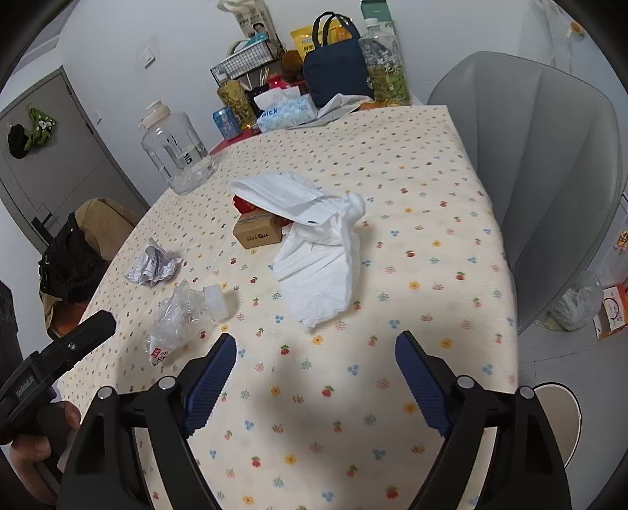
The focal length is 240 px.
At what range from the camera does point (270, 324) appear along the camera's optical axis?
0.618 ft

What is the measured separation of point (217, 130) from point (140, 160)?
2.413 feet

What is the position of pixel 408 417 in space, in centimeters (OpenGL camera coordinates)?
(5.5, -8.7, -11.5)

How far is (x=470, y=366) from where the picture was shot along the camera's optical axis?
11.9cm

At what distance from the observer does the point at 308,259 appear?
0.715 ft

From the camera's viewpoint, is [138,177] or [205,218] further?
[138,177]

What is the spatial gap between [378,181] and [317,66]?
1.519 ft

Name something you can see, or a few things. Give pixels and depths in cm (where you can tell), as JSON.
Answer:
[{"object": "small cardboard box", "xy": [257, 233], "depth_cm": 23.8}, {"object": "grey chair", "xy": [541, 165]}, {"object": "white mask", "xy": [283, 193], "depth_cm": 20.2}, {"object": "large clear water jug", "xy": [176, 151]}]

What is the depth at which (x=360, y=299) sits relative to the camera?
0.579 ft

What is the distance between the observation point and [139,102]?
32.91 inches

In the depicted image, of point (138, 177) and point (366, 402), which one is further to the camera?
point (138, 177)

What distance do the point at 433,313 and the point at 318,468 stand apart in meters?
0.127

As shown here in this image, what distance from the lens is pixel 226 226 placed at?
0.303 metres

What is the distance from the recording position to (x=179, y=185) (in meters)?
0.449

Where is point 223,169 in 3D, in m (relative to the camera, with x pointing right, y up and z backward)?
(-0.197, 0.215, -0.465)

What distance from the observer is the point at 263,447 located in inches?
4.95

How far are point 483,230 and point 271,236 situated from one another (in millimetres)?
206

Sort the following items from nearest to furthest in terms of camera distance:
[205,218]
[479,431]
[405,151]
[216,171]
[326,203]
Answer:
[479,431], [326,203], [405,151], [205,218], [216,171]
